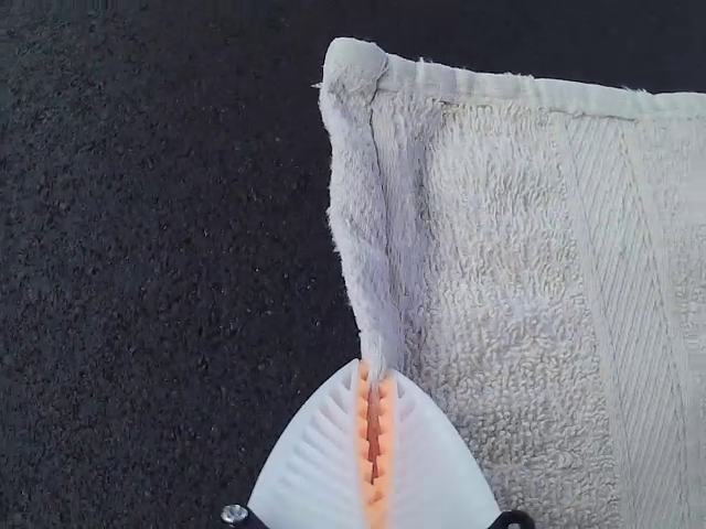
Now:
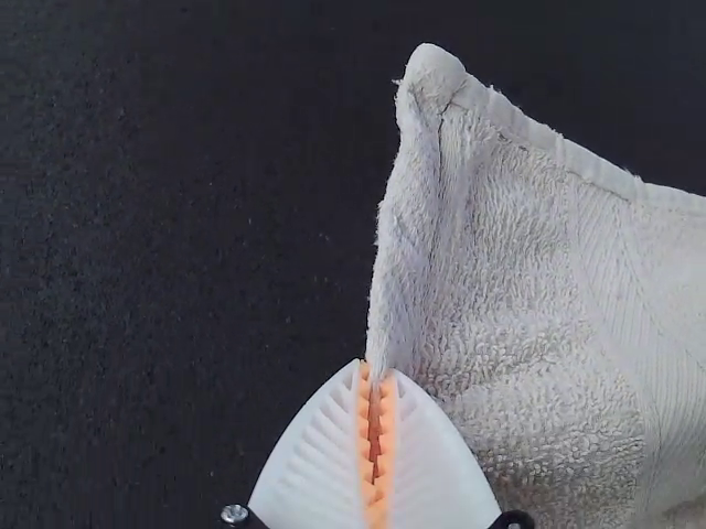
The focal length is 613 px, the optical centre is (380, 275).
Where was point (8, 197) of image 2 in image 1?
out of view
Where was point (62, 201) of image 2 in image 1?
out of view
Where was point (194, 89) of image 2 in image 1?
[145, 149]
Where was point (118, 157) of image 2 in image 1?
[33, 259]
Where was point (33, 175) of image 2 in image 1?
out of view
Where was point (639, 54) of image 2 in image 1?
out of view
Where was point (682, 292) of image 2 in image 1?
out of view
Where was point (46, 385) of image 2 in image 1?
out of view
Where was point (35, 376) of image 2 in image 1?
out of view
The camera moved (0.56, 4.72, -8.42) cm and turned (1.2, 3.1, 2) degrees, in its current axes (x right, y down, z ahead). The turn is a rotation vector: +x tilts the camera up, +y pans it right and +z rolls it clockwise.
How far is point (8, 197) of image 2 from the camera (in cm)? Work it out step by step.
In image 1: out of view, so can't triangulate
Depth ≈ 19.9 cm
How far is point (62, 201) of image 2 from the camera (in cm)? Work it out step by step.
In image 1: out of view, so can't triangulate
Depth ≈ 20.1 cm
